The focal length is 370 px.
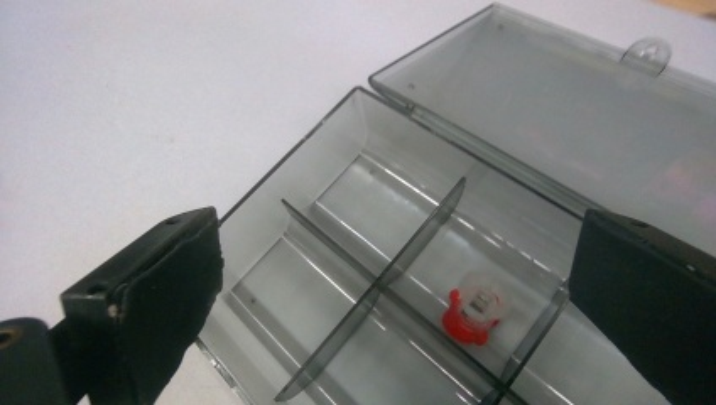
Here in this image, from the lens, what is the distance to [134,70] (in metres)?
0.266

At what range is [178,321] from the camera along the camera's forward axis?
0.069m

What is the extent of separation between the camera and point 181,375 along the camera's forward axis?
0.558 feet

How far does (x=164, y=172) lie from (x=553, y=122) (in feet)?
0.735

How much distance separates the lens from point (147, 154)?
230 mm

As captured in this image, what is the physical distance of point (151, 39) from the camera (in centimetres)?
27.8

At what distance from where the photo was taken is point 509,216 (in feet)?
0.551

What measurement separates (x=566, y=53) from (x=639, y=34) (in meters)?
0.042

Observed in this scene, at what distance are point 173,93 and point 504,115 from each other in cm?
21.4

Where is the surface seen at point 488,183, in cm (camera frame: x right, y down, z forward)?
(5.6, -0.9, 15.6)

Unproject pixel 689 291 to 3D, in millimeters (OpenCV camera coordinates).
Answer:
(57, 15, 63)

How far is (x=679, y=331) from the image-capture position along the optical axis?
0.064 meters

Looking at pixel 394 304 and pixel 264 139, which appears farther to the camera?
pixel 264 139

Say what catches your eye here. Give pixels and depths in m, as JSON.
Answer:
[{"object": "dividers", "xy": [372, 287], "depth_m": 0.147}]

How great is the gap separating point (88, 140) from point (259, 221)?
0.164 meters

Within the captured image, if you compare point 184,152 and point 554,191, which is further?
point 184,152

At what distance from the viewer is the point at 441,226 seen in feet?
0.579

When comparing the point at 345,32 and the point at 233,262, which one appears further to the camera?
the point at 345,32
